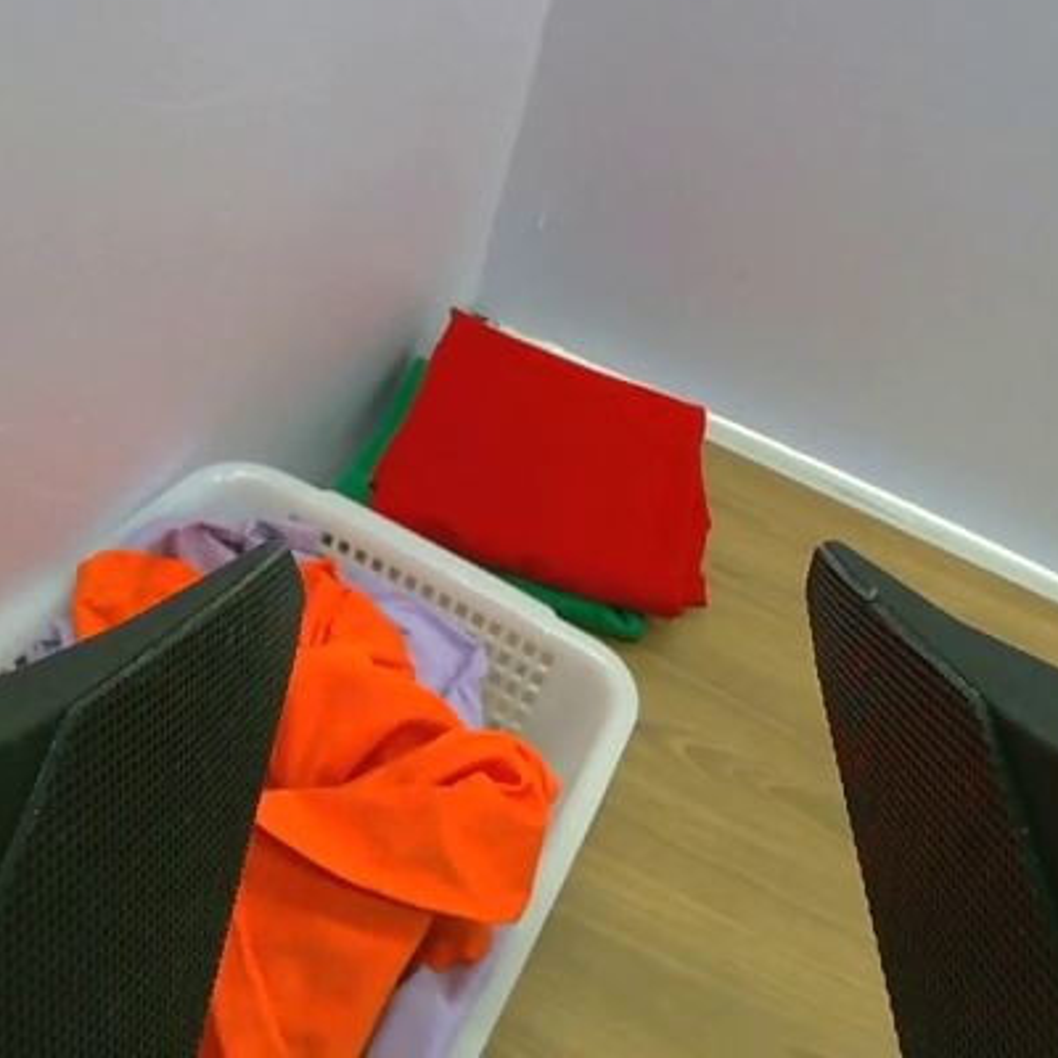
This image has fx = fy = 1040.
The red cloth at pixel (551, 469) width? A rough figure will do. Best guess: 221 millimeters.
